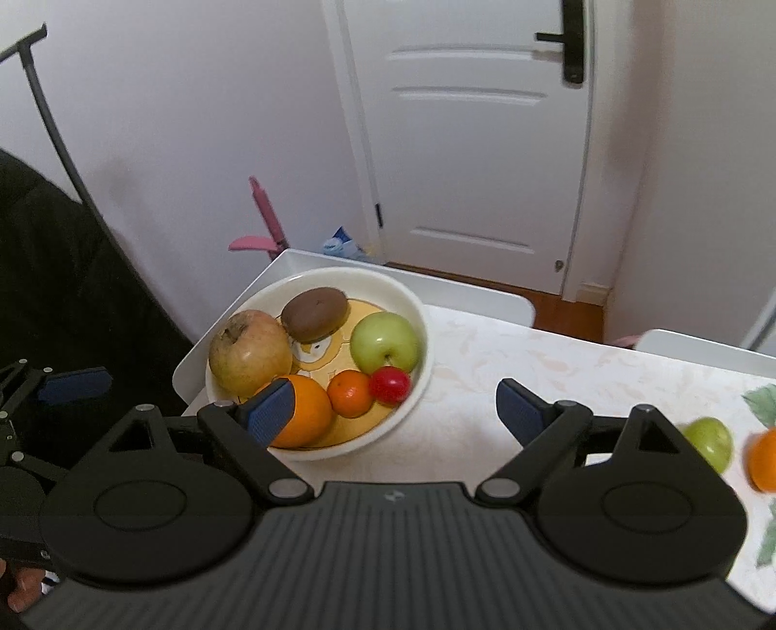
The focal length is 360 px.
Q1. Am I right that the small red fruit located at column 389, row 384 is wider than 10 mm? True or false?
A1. true

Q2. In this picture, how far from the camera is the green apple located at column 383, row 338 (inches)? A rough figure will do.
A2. ~11 in

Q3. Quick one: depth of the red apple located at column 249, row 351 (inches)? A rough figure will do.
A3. ~10 in

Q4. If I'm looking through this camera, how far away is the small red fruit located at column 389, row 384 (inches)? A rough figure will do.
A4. ~10 in

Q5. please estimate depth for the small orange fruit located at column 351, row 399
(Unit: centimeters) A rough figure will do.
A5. ~26 cm

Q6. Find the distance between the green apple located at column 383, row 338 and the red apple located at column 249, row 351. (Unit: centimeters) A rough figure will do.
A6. ~10 cm

